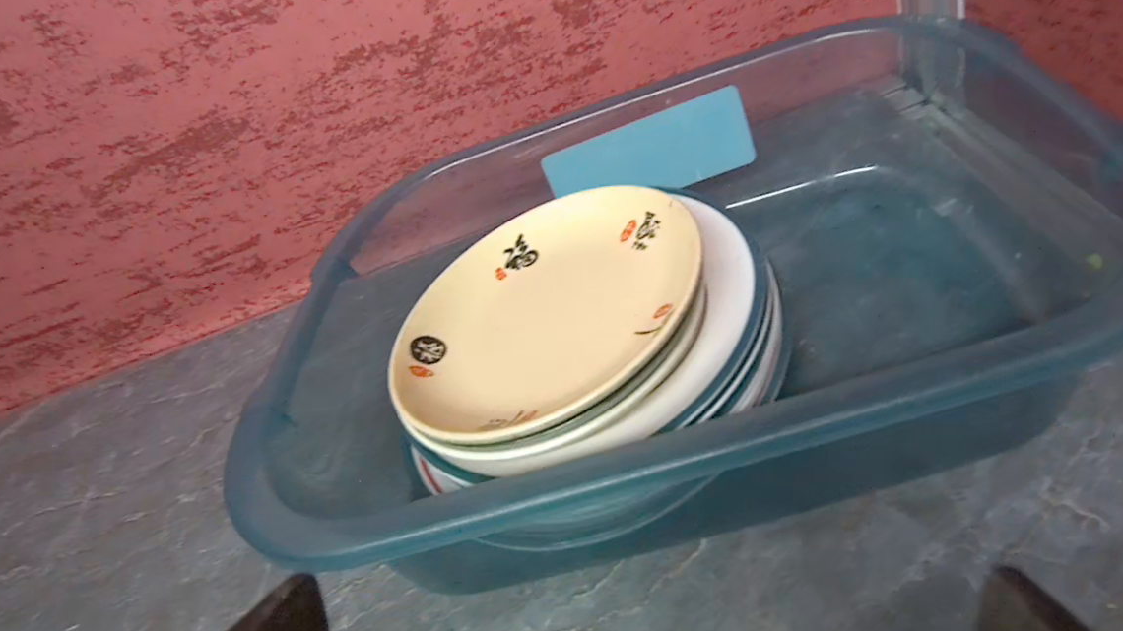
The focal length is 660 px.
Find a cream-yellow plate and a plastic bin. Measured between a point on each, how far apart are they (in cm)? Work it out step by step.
Cream-yellow plate: at (549, 313), depth ≈ 31.9 cm
Plastic bin: at (982, 231), depth ≈ 34.2 cm
Difference in the image plane ≈ 22.3 cm
Depth difference = 34.2 − 31.9 = 2.3 cm
Distance = √(difference in the image plane² + depth difference²) = √(22.3² + 2.3²) = 22.4 cm
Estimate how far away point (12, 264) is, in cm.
48.6
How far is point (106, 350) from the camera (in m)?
0.53
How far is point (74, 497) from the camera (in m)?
0.40
